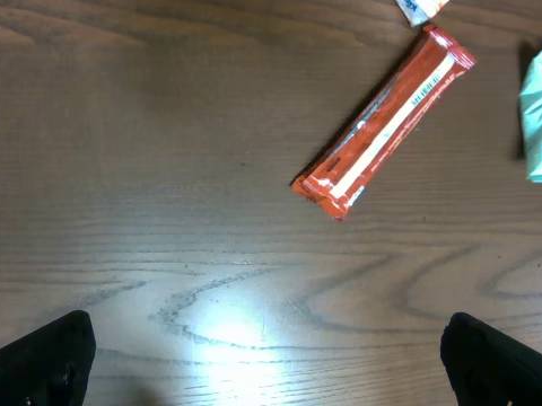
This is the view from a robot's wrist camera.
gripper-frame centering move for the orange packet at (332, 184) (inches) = right 2.1 / down 1.7
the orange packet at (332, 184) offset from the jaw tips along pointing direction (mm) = 202
